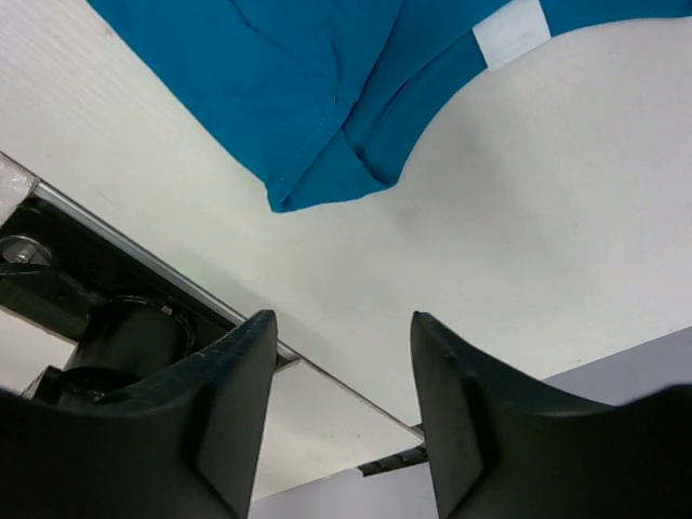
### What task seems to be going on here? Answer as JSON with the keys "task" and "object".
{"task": "handling or folding cloth, though the exact step is unclear", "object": "blue cloth"}

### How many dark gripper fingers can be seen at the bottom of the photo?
Two

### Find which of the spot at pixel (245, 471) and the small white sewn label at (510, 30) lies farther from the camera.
The small white sewn label at (510, 30)

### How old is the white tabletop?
Can't tell from the photo

